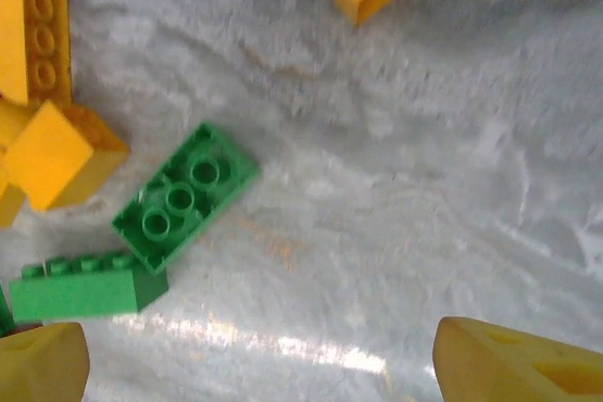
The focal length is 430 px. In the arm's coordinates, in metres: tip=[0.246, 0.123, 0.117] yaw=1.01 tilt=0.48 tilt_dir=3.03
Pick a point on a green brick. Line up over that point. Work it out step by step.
Green brick: at (208, 172)
Where the gripper would land: (310, 255)
Gap right in the picture ≈ -0.041 m
Gap up in the picture ≈ 0.039 m
Picture right, in the arm's axes = (cos(yaw), sin(yaw)) = (cos(1.01), sin(1.01)) = (0.532, 0.847)
Picture up, in the arm's axes = (-sin(yaw), cos(yaw)) = (-0.847, 0.532)
Move = gap right · picture right + gap up · picture up = -0.041 · (0.532, 0.847) + 0.039 · (-0.847, 0.532) = (-0.055, -0.014) m
Goal = tip + move = (0.246, 0.123) + (-0.055, -0.014) = (0.191, 0.109) m
Length of the move = √((-0.055)² + (-0.014)²) = 0.057 m
Lined up before the move (within 0.02 m)? 0.057 ≥ 0.02, so no
